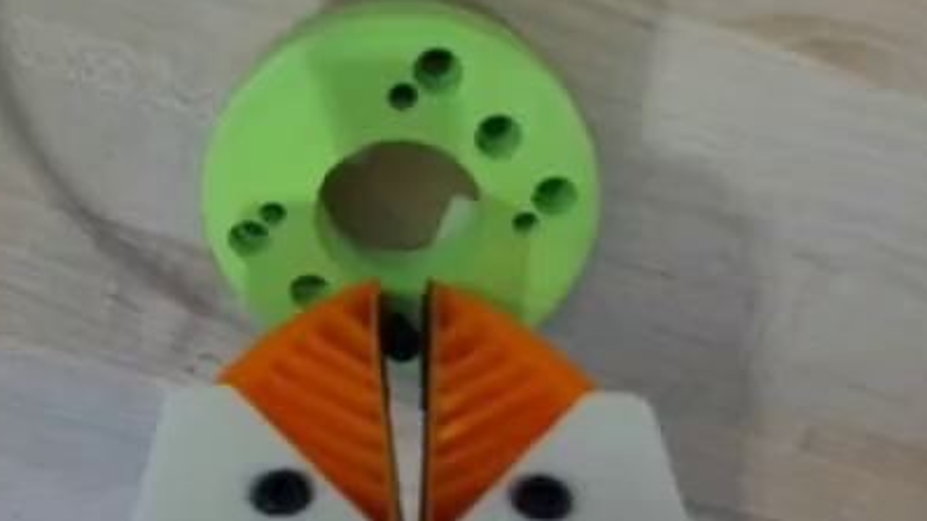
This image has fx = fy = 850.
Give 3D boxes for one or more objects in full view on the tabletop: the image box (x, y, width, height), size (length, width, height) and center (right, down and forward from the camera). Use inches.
- green ring-shaped disc: [203, 0, 397, 325], [3.4, 2.8, 0.8], [-0.6, -0.9, 7.7] in

